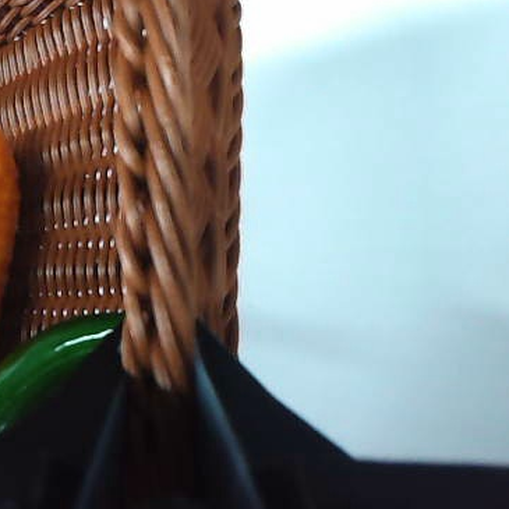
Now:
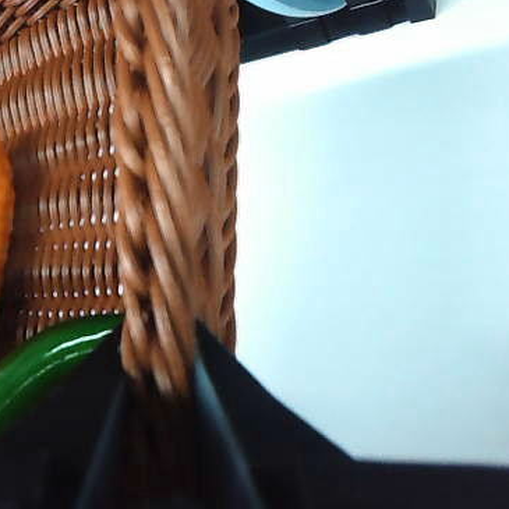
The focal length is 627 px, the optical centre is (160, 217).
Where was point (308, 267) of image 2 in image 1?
[454, 102]
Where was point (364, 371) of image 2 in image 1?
out of view
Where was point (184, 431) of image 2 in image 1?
on the gripper
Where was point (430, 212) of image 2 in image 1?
out of view
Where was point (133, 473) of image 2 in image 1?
on the gripper
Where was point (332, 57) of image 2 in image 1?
out of view
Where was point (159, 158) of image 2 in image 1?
moved
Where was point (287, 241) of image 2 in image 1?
[427, 72]
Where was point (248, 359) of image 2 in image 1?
[364, 208]
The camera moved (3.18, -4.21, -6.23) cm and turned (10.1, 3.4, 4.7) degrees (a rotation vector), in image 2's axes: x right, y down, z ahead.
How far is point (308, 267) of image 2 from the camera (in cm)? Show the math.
Match in image 1: (454, 102)
Lens distortion: small
Without the rotation = (454, 102) rotated by (-10.1, -3.4, -4.7) degrees = (399, 194)
Parallax in x = 399 - 308 = 91 px
Pixels from centre = 399 - 160 = 239 px
Depth = (focal length × move right - pixels from centre × move ahead) / parallax = (627 × 3.18 - 239 × (-6.23)) / 91 = (1993.86 - (-1488.97)) / 91 = 3482.83 / 91 = 38.3 cm
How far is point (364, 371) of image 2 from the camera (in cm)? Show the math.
Match in image 1: out of view, so can't triangulate
Depth by eye ≈ 33.8 cm
